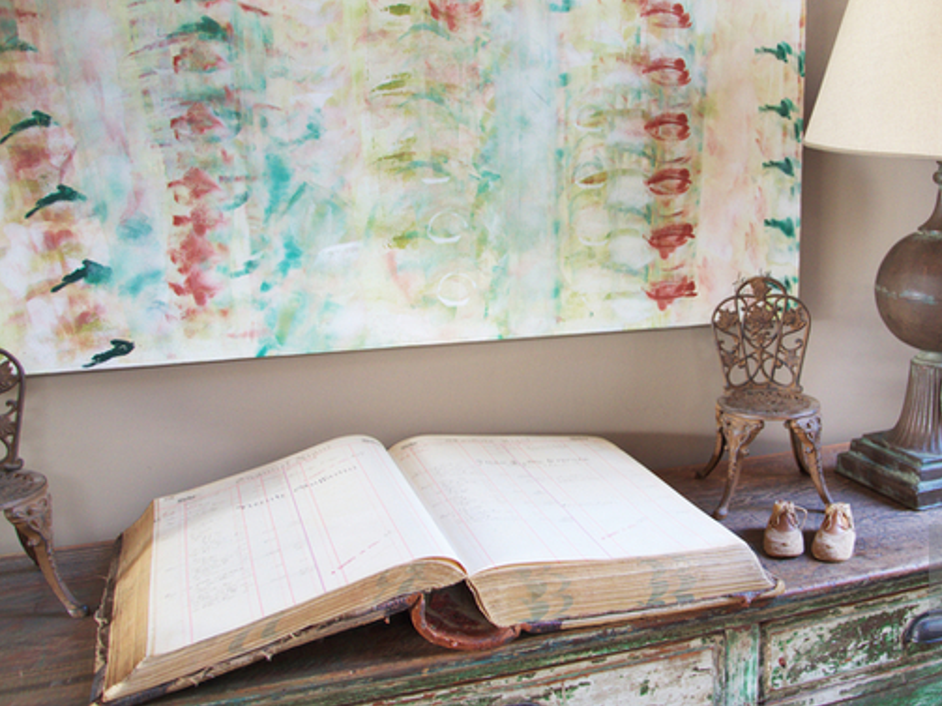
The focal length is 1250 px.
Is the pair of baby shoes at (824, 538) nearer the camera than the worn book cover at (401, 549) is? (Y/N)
N
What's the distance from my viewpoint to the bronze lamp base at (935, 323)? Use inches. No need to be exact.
approximately 63 in
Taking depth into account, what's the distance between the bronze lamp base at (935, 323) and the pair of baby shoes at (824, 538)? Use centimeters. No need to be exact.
approximately 34 cm
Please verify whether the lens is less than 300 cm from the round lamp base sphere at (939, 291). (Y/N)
Y
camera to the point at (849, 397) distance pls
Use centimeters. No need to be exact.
approximately 191 cm
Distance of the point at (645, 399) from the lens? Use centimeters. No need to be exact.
approximately 178 cm
